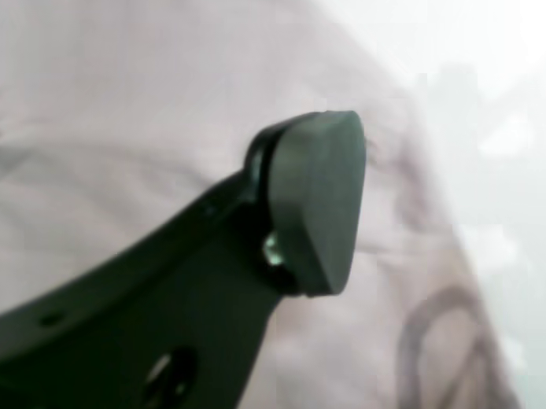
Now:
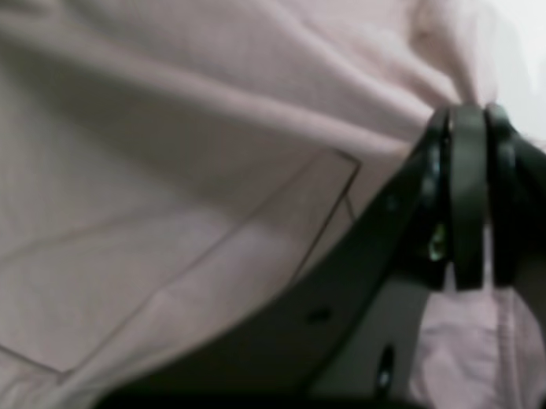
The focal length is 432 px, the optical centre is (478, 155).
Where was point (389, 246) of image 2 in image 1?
on the gripper
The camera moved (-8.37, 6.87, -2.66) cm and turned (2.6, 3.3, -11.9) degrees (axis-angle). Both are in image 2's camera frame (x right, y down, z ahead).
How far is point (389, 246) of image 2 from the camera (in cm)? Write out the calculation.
Same point in image 1: it moves with the camera, so can't triangulate
Depth by eye ≈ 7.1 cm
